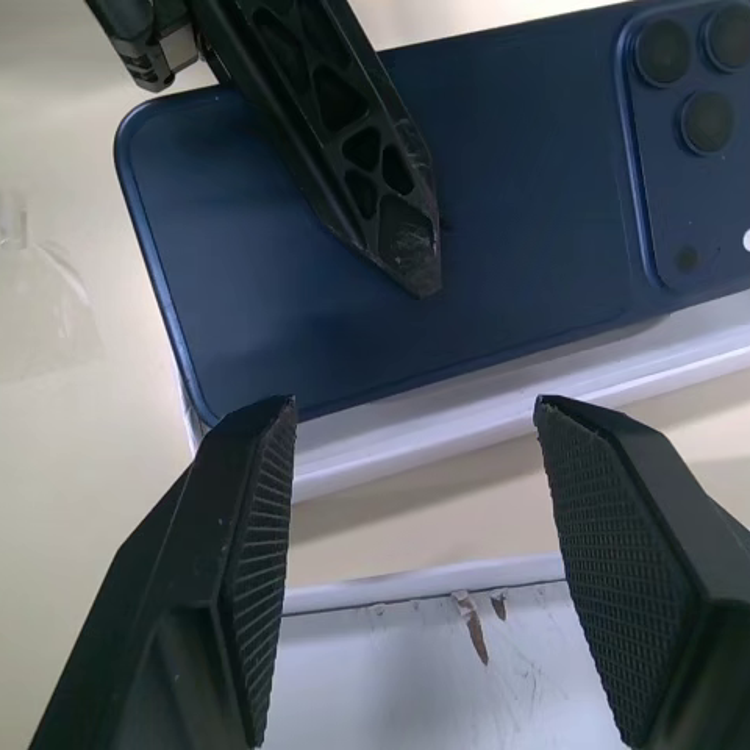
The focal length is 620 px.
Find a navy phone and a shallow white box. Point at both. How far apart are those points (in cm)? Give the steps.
Navy phone: at (600, 139), depth ≈ 13.9 cm
Shallow white box: at (469, 413), depth ≈ 15.0 cm
Gap in the image plane ≈ 6.9 cm
Depth gap = 15.0 - 13.9 = 1.1 cm
Straight-line distance = sqrt(gap in the image plane^2 + depth gap^2) = sqrt(6.9^2 + 1.1^2) = 7.0 cm
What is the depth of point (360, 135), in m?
0.12
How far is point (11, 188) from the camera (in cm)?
19.1
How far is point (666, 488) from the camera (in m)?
0.07
